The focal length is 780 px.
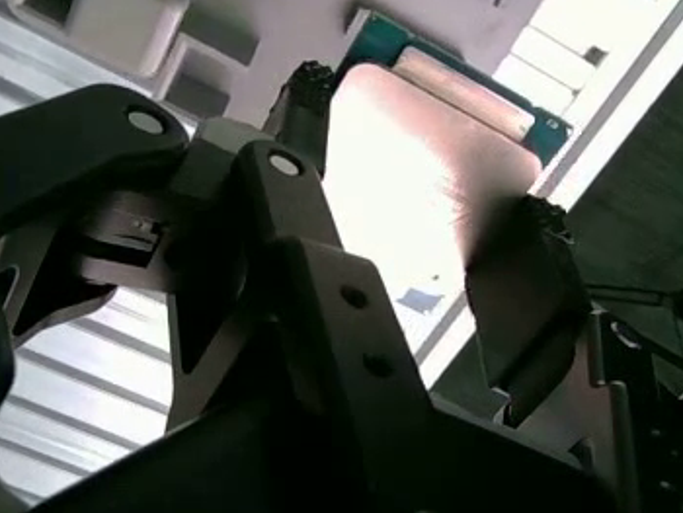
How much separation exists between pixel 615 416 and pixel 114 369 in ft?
1.407

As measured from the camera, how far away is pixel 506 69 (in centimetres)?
38.0

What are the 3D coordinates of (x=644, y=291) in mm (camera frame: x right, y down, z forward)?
(538, 62, 1362)

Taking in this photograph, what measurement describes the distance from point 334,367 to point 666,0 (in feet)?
1.152

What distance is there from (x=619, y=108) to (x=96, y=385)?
348 millimetres

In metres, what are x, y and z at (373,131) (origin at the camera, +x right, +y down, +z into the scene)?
(0.006, -0.023, 0.141)

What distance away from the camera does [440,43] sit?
1.199 ft

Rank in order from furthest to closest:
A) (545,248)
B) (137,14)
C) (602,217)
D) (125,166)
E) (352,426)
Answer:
(602,217) > (137,14) > (545,248) > (125,166) > (352,426)

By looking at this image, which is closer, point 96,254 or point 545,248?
point 96,254

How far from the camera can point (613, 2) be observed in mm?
361

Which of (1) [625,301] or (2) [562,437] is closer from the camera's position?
(2) [562,437]

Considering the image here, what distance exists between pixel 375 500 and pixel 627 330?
0.069m

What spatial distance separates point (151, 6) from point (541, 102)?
0.228 m

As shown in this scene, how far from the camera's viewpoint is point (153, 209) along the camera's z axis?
0.103 metres

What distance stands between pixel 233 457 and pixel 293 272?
0.023 metres

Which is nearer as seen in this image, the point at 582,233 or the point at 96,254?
the point at 96,254

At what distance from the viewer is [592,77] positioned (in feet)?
1.251

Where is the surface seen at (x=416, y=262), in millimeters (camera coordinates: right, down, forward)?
(15, 1, 157)

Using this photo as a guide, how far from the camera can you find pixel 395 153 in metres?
0.143

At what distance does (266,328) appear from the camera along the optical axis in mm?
88

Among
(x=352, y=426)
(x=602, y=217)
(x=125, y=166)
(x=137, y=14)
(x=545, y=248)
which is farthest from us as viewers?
(x=602, y=217)

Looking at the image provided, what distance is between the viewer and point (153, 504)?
0.065 metres

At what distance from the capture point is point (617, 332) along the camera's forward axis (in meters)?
0.117
